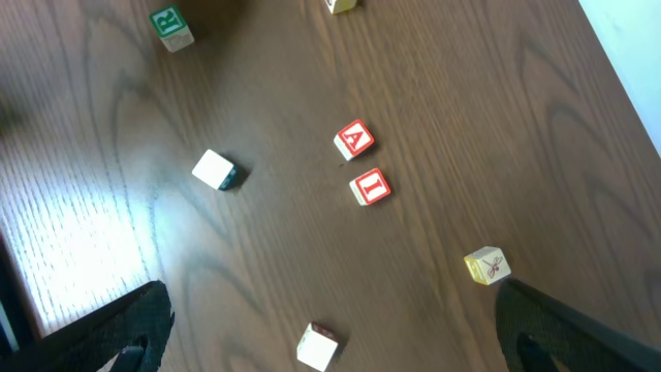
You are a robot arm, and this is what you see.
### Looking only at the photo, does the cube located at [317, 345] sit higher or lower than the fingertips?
The cube located at [317, 345] is lower in the photo.

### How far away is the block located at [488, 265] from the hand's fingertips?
Approximately 32 centimeters.

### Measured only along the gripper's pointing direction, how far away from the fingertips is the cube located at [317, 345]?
16 centimeters forward.

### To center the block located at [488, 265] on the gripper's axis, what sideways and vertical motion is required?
The alignment correction needed for the block located at [488, 265] in the gripper's frame is 17 centimeters right and 15 centimeters down.

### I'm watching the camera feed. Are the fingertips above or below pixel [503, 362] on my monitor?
The fingertips appear above pixel [503, 362] in the image.

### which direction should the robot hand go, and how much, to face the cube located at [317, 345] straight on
1 centimeter left and 21 centimeters down should do it.

